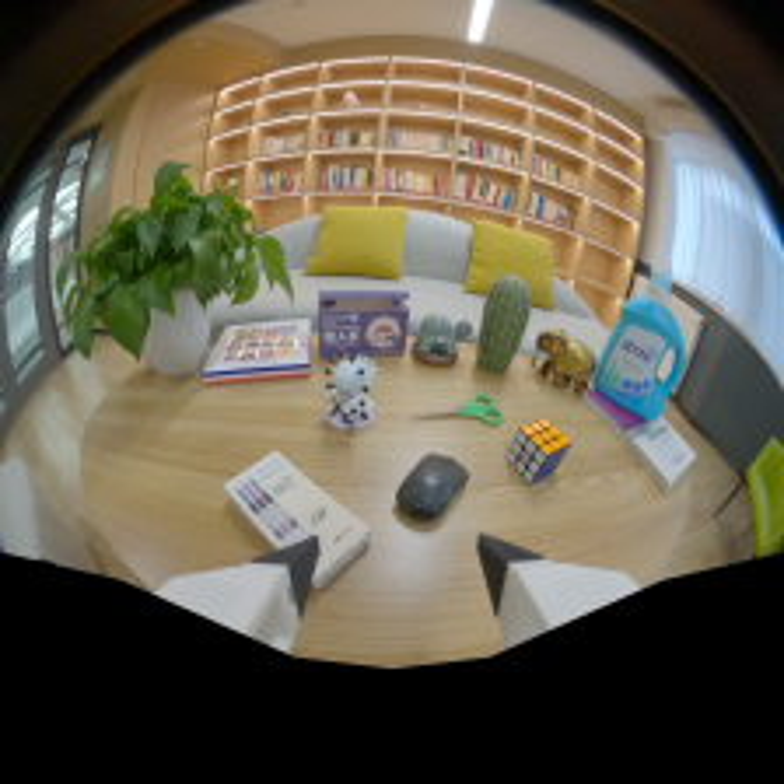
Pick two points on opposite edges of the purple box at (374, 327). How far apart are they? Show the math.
Actual size: about 15.6 cm
Opposite edges: (320, 327), (407, 327)
Size in the image = 407 - 320 = 87 px
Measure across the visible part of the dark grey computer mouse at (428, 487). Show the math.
Actual size: about 5.4 cm
Opposite edges: (408, 472), (450, 504)
Size in the image = sqrt((450 - 408)^2 + (504 - 472)^2) = 53 px
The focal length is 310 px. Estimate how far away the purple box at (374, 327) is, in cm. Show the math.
Depth = focal length * actual size / size in the image = 310 * 15.6 / 87 = 55.6 cm
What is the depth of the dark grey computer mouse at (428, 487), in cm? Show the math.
Depth = focal length * actual size / size in the image = 310 * 5.4 / 53 = 31.6 cm
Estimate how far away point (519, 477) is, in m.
0.349
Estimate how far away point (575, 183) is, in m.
1.740
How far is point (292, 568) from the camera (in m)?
0.096
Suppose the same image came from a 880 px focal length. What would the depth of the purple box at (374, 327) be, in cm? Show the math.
Depth = focal length * actual size / size in the image = 880 * 15.6 / 87 = 157.8 cm
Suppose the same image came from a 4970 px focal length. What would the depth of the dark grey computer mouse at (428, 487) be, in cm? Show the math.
Depth = focal length * actual size / size in the image = 4970 * 5.4 / 53 = 506.4 cm
